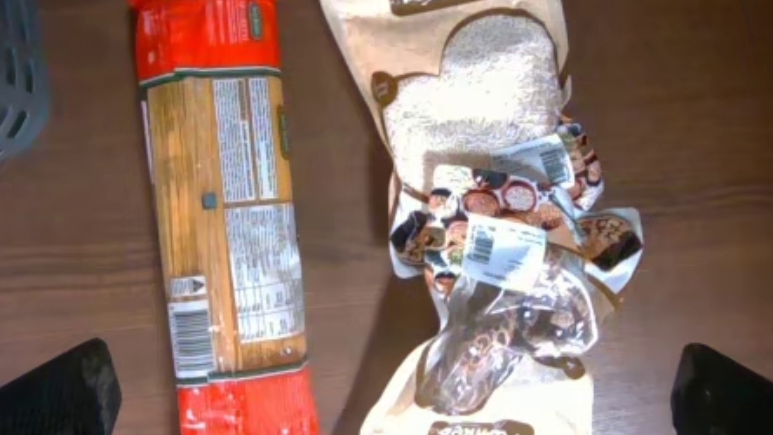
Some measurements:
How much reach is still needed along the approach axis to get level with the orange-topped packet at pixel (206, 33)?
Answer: 26.9 cm
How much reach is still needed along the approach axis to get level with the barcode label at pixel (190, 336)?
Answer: 18.5 cm
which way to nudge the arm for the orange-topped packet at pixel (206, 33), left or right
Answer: Left
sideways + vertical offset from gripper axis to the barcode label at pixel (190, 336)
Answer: Left by 12.2 cm, down by 15.8 cm
